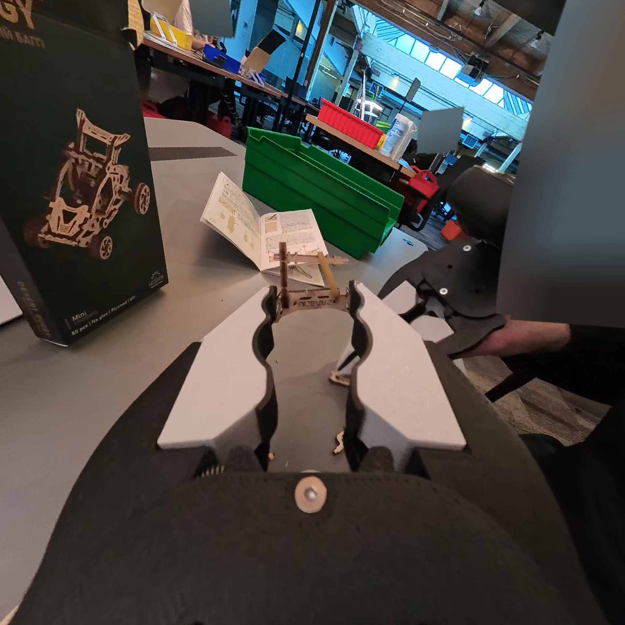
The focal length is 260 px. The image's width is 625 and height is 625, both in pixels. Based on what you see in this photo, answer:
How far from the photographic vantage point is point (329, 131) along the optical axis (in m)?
1.597

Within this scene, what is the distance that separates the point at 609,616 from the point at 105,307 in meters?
0.361

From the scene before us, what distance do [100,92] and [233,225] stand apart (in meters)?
0.179

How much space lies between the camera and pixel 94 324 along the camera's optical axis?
0.586 feet

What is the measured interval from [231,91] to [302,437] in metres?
3.656

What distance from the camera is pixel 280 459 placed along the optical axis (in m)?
0.174

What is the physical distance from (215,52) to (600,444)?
349.1 cm

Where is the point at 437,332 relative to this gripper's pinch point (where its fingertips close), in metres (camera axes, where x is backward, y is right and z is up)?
(-0.054, 0.098, -0.031)

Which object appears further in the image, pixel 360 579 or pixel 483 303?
pixel 483 303

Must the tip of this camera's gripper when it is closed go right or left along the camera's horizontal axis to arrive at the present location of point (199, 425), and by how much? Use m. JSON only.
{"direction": "left", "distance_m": 0.028}

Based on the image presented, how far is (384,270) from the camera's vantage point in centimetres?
49.3

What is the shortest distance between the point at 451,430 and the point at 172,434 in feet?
0.223

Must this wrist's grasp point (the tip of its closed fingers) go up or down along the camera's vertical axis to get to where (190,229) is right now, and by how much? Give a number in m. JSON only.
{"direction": "up", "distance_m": 0.090}

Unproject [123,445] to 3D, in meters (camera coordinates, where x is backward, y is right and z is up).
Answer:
(-0.061, -0.044, -0.031)

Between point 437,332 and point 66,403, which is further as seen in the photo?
point 437,332

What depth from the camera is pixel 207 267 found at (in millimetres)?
290

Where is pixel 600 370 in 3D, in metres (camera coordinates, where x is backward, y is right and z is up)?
(-0.250, 0.274, -0.056)

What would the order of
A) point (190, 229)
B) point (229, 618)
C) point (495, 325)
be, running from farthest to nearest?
point (190, 229) → point (495, 325) → point (229, 618)

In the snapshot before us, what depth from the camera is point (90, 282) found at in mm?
166

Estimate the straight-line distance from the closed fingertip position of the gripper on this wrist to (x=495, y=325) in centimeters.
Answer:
13.9

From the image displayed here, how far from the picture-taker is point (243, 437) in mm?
68

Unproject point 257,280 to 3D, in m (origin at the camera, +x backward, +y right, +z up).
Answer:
(-0.309, -0.065, 0.038)

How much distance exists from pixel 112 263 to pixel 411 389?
0.661 ft

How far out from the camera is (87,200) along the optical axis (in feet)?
0.496

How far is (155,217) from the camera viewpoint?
20.1 centimetres

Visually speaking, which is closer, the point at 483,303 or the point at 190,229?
the point at 483,303

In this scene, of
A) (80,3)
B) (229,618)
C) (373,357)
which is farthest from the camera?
(80,3)
